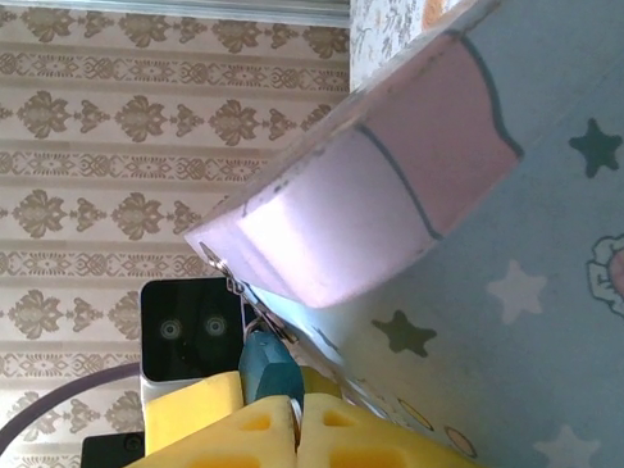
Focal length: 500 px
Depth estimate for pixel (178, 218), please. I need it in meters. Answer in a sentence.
Relative to the camera, pixel (178, 218) sits at a depth of 0.717 metres.

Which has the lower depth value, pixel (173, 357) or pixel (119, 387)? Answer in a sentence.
Comparing how far pixel (173, 357) and pixel (119, 387) are from the camera, the nearer is pixel (173, 357).

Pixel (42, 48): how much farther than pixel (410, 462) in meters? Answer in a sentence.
The additional distance from the camera to pixel (42, 48), beyond pixel (410, 462), is 0.626 metres.

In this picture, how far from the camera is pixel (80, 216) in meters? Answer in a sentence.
From where the picture was taken, pixel (80, 216) is about 0.694 metres away.

